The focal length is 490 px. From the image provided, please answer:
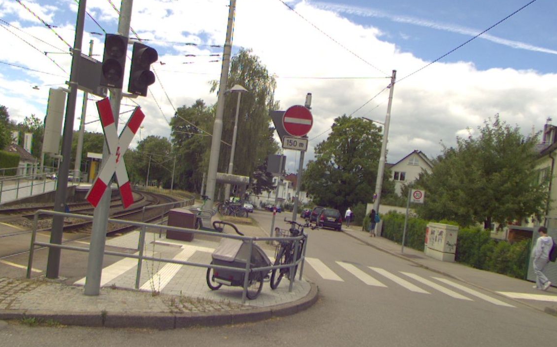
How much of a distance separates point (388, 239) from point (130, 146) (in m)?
27.4

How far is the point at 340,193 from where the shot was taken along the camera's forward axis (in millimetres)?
61698

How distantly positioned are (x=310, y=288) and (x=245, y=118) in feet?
125

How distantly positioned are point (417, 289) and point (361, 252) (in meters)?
9.12

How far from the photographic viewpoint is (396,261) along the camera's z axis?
19400 millimetres

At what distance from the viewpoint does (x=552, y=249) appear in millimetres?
14984

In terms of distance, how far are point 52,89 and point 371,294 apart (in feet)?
22.9

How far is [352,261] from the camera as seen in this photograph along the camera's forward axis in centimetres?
1635

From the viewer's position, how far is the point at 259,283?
7013mm

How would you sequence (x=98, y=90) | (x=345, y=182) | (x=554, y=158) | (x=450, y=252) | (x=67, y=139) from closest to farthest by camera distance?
(x=67, y=139) → (x=98, y=90) → (x=450, y=252) → (x=554, y=158) → (x=345, y=182)

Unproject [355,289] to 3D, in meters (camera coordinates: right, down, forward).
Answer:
(1.60, 2.35, 10.25)

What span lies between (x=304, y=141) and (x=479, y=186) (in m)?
20.1

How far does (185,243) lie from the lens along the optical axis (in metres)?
13.7

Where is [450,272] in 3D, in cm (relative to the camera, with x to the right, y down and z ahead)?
(603, 336, 1756)

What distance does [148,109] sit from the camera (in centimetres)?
596

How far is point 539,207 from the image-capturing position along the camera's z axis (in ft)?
95.1

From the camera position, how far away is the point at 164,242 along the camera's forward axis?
1317 centimetres

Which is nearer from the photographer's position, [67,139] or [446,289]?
[67,139]

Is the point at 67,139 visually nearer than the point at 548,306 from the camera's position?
Yes

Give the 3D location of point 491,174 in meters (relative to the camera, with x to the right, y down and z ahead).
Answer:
(11.89, 0.08, 28.44)

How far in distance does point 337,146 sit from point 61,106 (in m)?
54.9

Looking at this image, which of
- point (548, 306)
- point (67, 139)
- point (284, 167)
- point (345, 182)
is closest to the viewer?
point (67, 139)
